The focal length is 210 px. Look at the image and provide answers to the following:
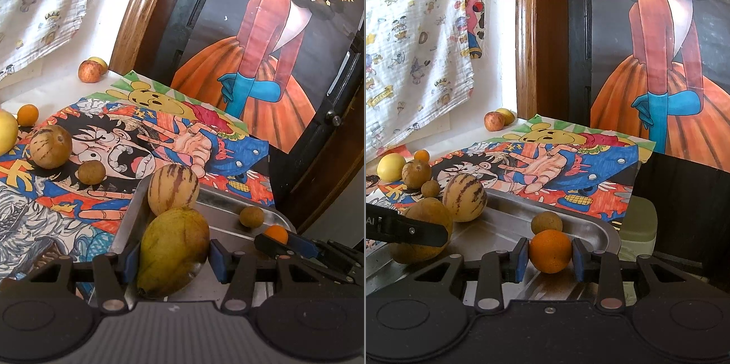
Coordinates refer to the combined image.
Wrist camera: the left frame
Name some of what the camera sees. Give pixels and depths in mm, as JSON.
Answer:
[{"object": "apple", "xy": [88, 71], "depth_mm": 401}, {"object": "brown striped fruit", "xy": [50, 146], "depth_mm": 171}, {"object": "small orange fruit", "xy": [27, 114], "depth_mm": 218}, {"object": "striped pepino melon", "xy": [172, 189], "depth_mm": 177}, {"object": "yellow-green mango", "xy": [172, 249], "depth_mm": 118}, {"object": "metal tray", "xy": [131, 215], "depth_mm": 177}]

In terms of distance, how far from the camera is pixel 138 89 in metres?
0.479

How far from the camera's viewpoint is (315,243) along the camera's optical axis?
0.596ft

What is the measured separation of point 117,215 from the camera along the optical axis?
0.604 feet

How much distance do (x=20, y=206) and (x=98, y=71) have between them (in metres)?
0.401

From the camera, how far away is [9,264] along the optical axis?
0.336 ft

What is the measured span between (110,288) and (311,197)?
919mm

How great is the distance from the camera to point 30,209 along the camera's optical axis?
14.6 centimetres

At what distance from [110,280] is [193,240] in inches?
2.47

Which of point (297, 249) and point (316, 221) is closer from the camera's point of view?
point (297, 249)

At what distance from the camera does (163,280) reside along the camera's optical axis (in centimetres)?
11.7

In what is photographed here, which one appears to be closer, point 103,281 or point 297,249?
point 103,281

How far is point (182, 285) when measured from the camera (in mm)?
122

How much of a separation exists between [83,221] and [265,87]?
0.777 m

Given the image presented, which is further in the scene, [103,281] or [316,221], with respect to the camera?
[316,221]

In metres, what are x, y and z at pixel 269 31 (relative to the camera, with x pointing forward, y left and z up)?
(0.557, -0.322, 0.551)

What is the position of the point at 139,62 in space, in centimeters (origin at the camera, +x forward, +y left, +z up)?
(55.0, 12.3, 36.8)

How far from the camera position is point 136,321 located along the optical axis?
0.159ft
